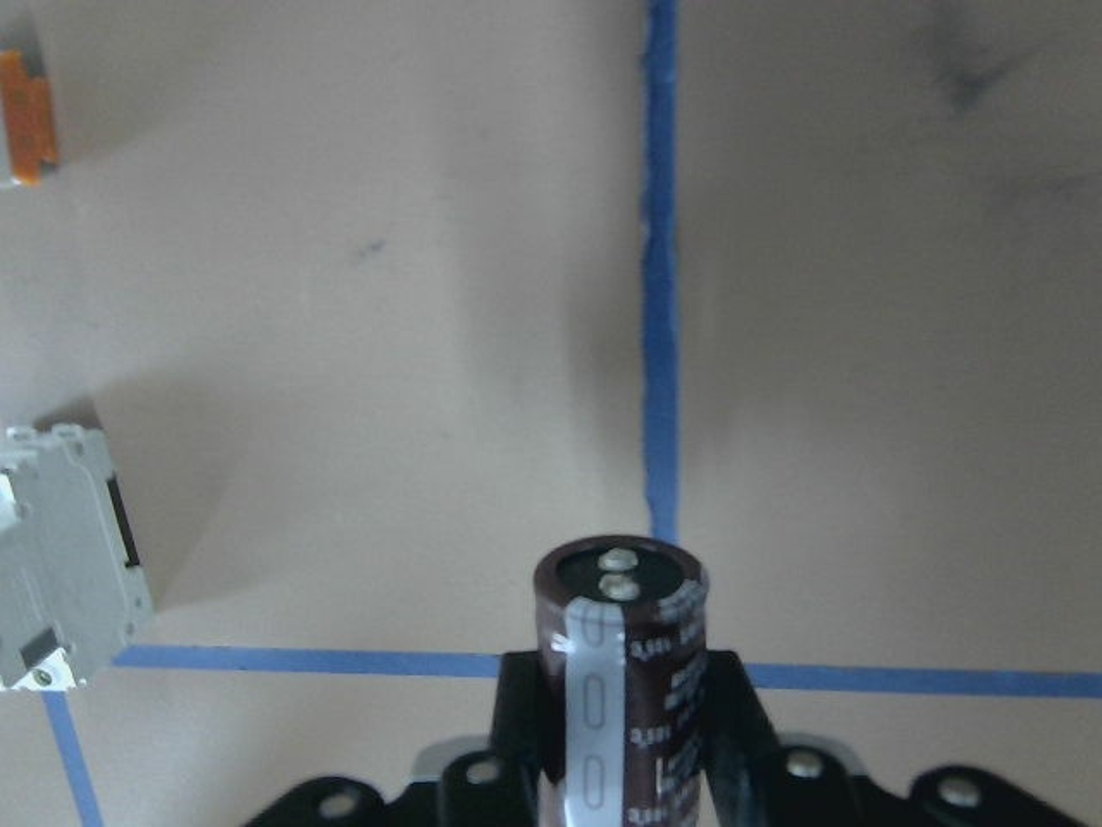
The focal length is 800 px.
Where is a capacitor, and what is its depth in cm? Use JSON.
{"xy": [617, 598], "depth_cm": 12.8}
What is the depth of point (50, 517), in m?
0.240
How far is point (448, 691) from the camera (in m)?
0.284
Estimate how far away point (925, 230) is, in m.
0.217
